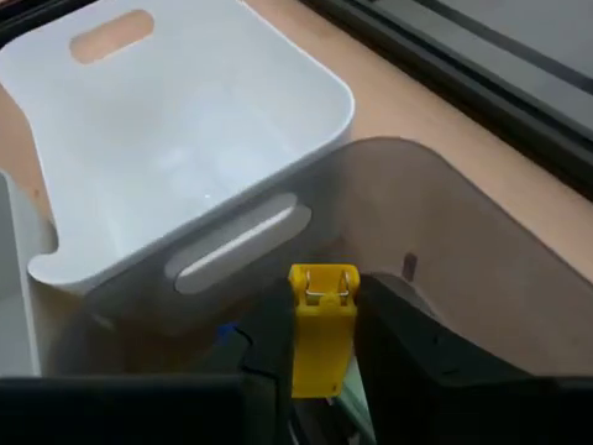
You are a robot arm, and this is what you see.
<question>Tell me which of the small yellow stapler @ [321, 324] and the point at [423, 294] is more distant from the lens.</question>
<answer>point at [423, 294]</answer>
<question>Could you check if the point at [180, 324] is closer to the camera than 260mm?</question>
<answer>yes</answer>
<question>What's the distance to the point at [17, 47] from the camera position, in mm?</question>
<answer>233</answer>
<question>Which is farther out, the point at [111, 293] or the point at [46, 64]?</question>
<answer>point at [46, 64]</answer>
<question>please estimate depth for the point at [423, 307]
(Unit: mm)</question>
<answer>182</answer>
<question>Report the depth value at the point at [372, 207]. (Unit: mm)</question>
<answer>167</answer>
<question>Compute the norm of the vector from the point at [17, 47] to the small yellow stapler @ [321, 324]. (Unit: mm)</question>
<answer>254</answer>
